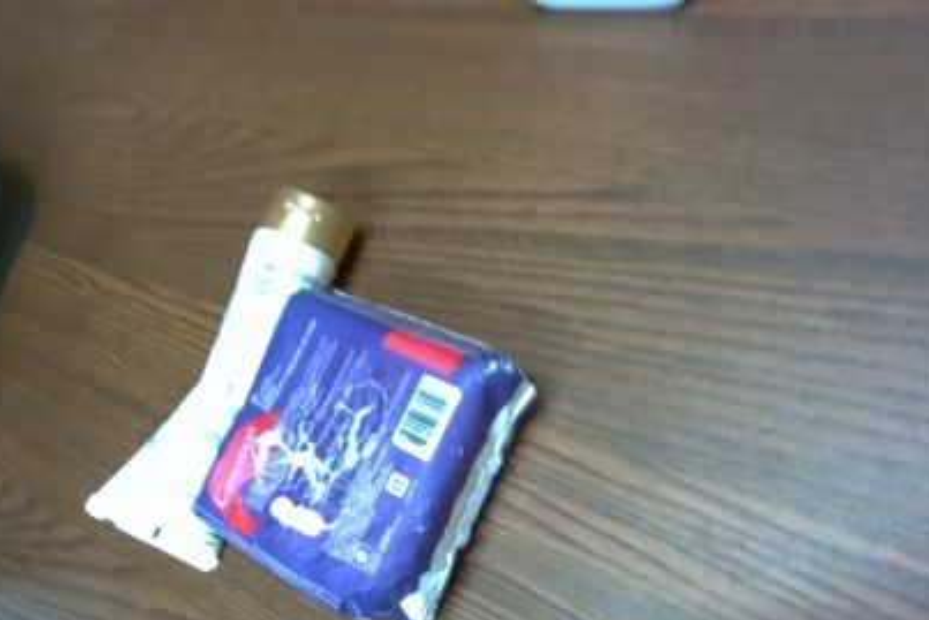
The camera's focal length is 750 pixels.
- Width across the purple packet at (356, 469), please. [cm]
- Approximately 11.9 centimetres.
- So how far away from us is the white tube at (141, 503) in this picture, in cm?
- 40.5 centimetres or so.
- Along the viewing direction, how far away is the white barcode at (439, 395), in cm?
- About 31.5 centimetres from the camera.
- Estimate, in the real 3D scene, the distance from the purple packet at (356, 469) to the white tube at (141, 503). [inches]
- Best guess: 5.7 inches.
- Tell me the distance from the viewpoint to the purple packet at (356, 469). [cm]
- Maybe 32.5 centimetres.
